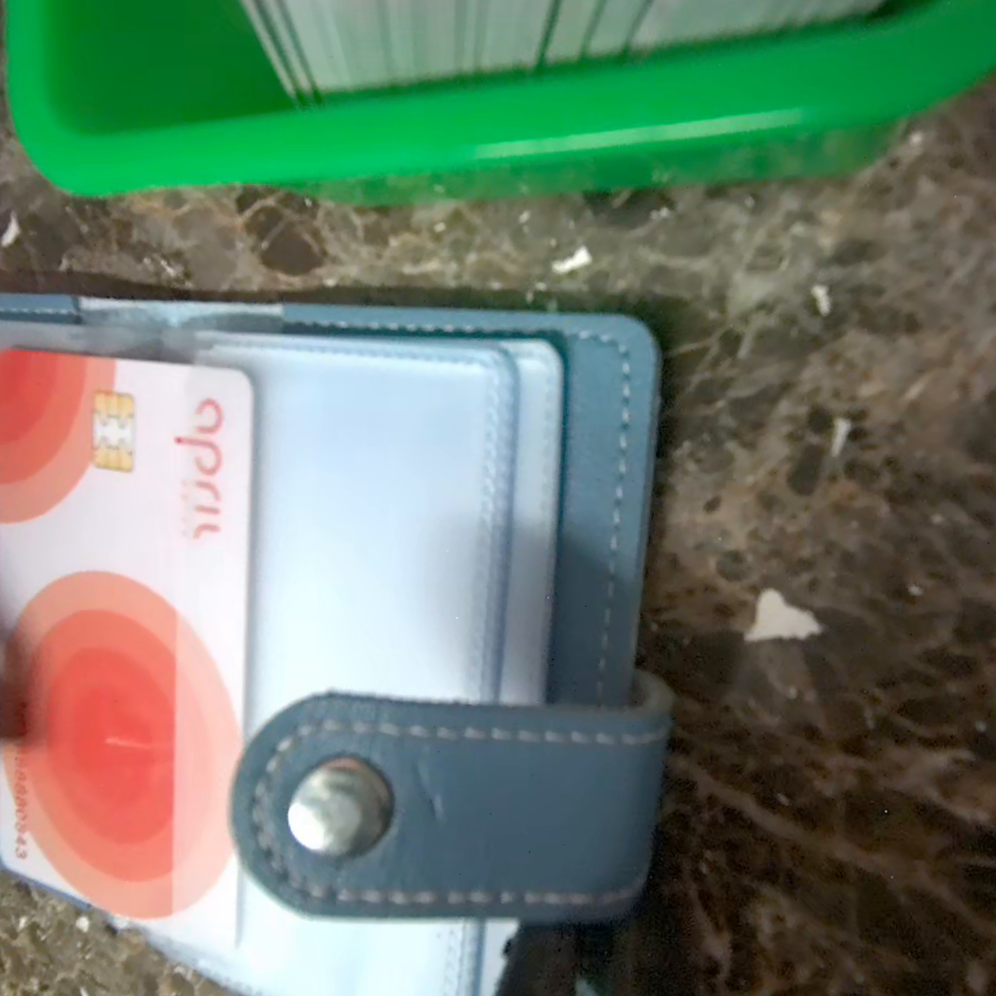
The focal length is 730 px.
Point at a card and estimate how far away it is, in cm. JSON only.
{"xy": [118, 438], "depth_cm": 10.7}
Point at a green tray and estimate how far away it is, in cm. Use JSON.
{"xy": [147, 102], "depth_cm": 7.8}
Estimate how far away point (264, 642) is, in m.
0.103
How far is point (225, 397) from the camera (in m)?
0.100
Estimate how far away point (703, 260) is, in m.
0.090
